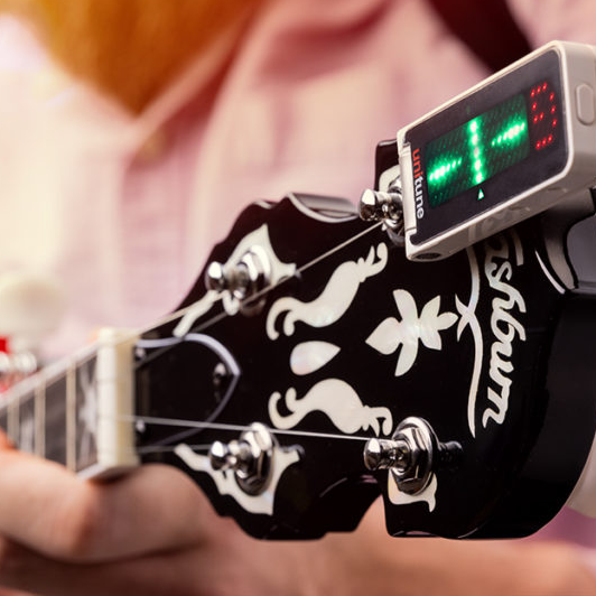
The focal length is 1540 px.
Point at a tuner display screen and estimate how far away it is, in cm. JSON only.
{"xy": [487, 147], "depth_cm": 25.3}
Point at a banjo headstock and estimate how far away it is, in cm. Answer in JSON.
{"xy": [416, 326], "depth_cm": 28.1}
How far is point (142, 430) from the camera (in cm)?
37.6
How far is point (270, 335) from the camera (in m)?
0.33
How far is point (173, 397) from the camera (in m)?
0.36
